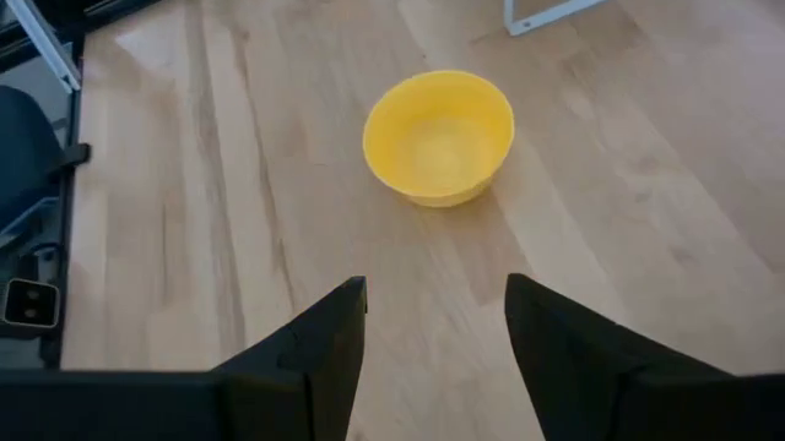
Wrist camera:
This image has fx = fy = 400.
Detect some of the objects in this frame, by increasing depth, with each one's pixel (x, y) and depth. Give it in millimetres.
- yellow bowl: [437, 139]; 361 mm
- dark office chair: [33, 163]; 474 mm
- white metal frame: [58, 63]; 522 mm

